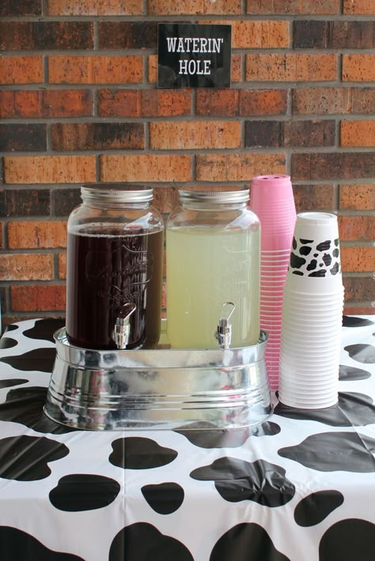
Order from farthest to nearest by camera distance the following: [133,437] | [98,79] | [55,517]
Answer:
[98,79] > [133,437] > [55,517]

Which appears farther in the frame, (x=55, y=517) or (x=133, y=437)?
(x=133, y=437)

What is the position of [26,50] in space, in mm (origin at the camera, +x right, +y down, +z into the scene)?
(-400, -572, 1812)

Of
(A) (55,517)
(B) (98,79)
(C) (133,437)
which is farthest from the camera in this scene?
(B) (98,79)

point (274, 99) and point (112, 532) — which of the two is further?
point (274, 99)

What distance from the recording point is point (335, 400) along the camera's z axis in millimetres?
1168

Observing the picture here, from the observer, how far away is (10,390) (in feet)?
4.06

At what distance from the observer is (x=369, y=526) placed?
2.98ft

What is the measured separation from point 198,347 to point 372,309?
1025mm

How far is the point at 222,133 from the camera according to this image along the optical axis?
73.7 inches

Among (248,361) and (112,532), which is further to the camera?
(248,361)

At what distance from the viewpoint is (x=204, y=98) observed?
185cm

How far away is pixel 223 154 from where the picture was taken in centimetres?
189

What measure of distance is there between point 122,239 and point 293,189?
0.96 meters

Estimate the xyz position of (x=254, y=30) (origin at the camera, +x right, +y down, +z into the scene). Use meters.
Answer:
(0.17, -0.63, 1.82)

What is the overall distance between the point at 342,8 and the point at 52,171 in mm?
838

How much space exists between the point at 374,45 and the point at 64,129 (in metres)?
0.82

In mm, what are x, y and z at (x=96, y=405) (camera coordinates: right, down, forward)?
(-132, 183, 1066)

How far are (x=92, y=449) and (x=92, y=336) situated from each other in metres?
0.17

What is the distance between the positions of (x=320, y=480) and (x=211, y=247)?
1.21 feet

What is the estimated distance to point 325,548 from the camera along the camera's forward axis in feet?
2.97

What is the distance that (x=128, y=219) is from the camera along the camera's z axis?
1108mm

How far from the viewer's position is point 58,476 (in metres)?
0.93
